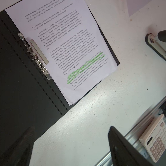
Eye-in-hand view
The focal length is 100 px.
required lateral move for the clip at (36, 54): left
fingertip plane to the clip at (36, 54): 18.5 centimeters
